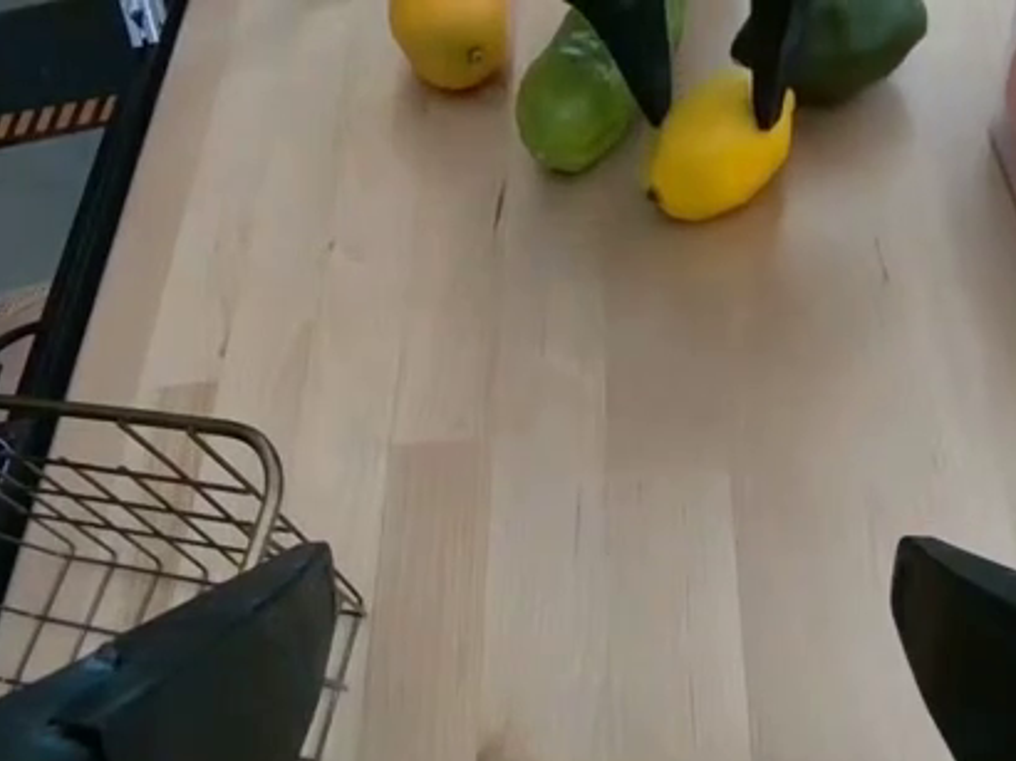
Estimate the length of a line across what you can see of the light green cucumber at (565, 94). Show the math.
Real size ≈ 5.1 cm
Edge pixels: (534, 63), (616, 145)
Apparent size = √((616 − 534)² + (145 − 63)²) = 116 px
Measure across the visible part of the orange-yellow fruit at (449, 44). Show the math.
Real size ≈ 5.4 cm
Edge pixels: (400, 44), (506, 44)
Apparent size = 506 − 400 = 106 px
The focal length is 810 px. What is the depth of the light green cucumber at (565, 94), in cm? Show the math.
Depth = focal length × real size ÷ apparent size = 810 × 5.1 ÷ 116 = 35.6 cm
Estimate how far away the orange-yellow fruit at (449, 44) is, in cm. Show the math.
Depth = focal length × real size ÷ apparent size = 810 × 5.4 ÷ 106 = 41.3 cm
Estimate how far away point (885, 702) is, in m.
0.259
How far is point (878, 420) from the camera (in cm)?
29.8
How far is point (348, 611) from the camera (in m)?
0.320
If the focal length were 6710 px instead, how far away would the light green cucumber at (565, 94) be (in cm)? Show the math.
Depth = focal length × real size ÷ apparent size = 6710 × 5.1 ÷ 116 = 295.0 cm
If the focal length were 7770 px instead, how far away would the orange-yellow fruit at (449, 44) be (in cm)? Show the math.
Depth = focal length × real size ÷ apparent size = 7770 × 5.4 ÷ 106 = 395.8 cm
